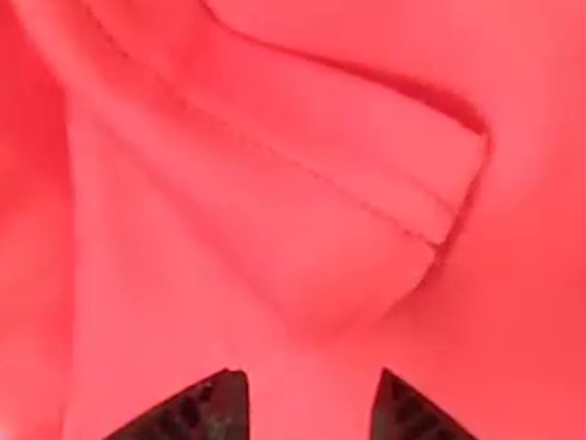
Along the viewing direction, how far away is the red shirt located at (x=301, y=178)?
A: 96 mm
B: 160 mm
B
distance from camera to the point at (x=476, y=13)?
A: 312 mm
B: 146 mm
B
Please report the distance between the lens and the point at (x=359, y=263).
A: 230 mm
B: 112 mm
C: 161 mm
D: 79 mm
C
